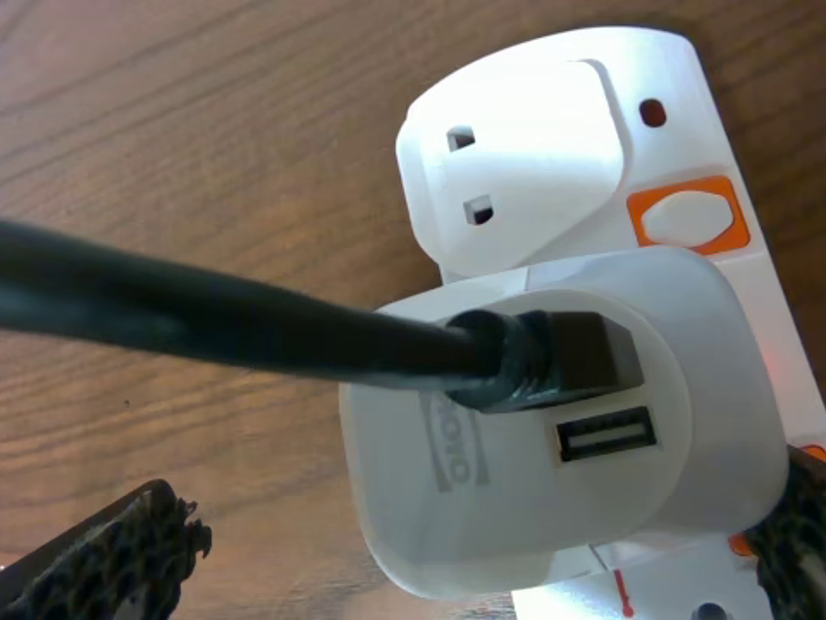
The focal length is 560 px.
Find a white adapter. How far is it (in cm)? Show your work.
Location: (494, 493)
Edge pixels: (349, 465), (767, 376)
Apparent size = sqrt((767 - 349)^2 + (465 - 376)^2) = 427 px
Physical size ≈ 6.4 cm
Distance = focal length * physical size / apparent size = 560 * 6.4 / 427 = 8.4 cm
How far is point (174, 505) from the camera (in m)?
0.088
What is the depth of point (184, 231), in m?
0.189
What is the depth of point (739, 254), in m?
0.107
